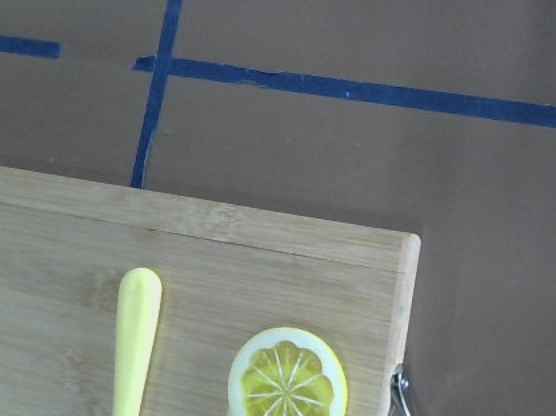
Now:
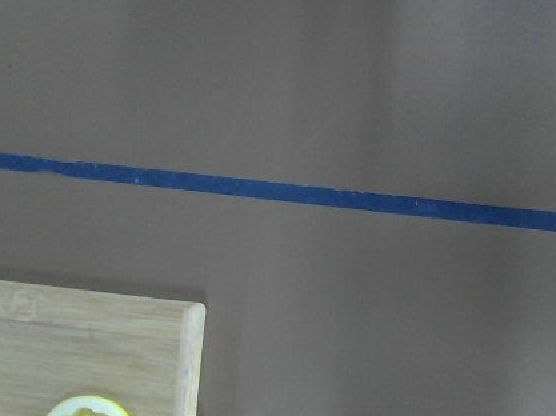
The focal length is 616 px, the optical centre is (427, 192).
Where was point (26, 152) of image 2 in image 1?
[226, 61]
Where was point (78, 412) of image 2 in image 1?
[278, 345]
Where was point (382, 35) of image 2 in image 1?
out of view
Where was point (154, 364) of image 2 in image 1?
[364, 298]
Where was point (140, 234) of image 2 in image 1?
[349, 154]
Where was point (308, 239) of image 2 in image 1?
[547, 168]
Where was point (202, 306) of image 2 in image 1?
[417, 237]
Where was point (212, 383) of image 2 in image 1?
[423, 327]
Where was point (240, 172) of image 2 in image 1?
[469, 88]
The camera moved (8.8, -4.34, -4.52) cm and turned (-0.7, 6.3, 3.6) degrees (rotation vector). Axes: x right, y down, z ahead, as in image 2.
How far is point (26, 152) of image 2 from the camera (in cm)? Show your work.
Match in image 1: (226, 61)
Lens distortion: small
Corrected for the turn = (226, 61) rotated by (0.7, -6.3, -3.6) degrees = (139, 63)
Disparity in x = 139 - 26 = 113 px
Pixels from centre = 139 - 427 = -288 px
Depth = (focal length * move right - pixels from centre * move ahead) / disparity = (616 * 8.8 - (-288) * (-4.52)) / 113 = (5420.8 - 1301.76) / 113 = 4119.04 / 113 = 36.5 cm
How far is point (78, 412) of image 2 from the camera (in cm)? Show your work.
Match in image 1: (278, 345)
Lens distortion: small
Corrected for the turn = (278, 345) rotated by (0.7, -6.3, -3.6) degrees = (215, 353)
Disparity in x = 215 - 78 = 137 px
Pixels from centre = 215 - 427 = -212 px
Depth = (focal length * move right - pixels from centre * move ahead) / disparity = (616 * 8.8 - (-212) * (-4.52)) / 137 = (5420.8 - 958.24) / 137 = 4462.56 / 137 = 32.6 cm
